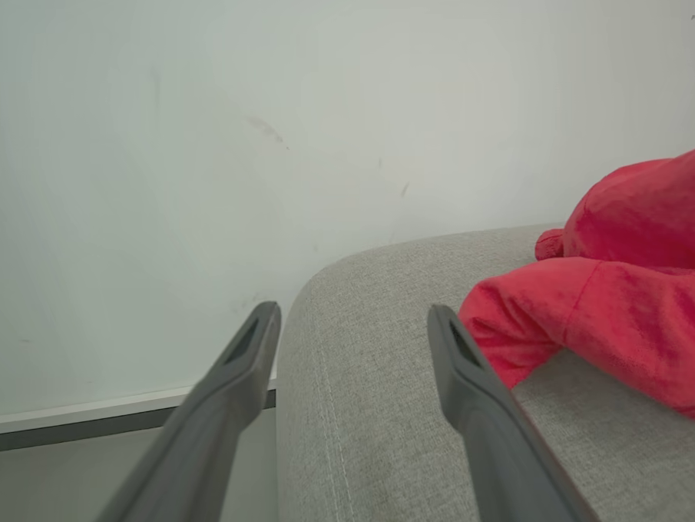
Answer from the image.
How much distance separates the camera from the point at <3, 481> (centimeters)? 48.9 cm.
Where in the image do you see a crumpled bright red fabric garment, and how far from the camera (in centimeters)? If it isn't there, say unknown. <675, 292>, 13.0 cm
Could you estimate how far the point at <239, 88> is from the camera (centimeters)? 40.0 cm.
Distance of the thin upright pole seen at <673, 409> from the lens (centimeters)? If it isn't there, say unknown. unknown
